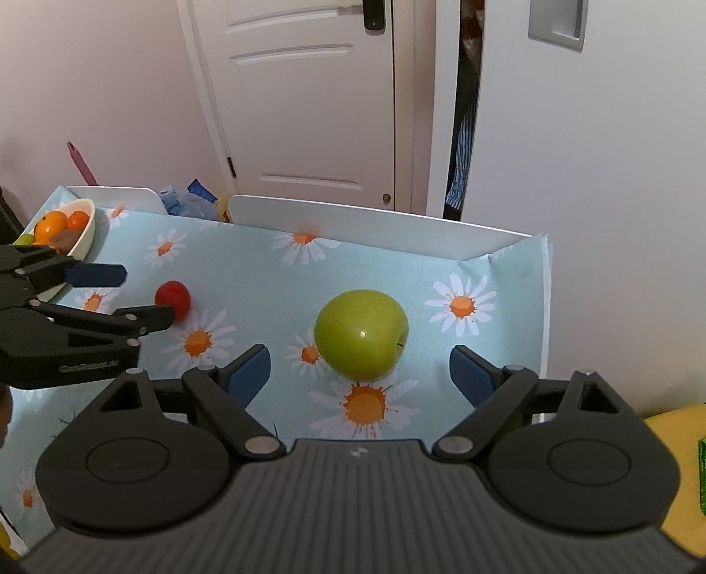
width across the green apple at 361,330:
2.1 in
distance between the green apple at 361,330 and the black handle at 373,9:
40.0 in
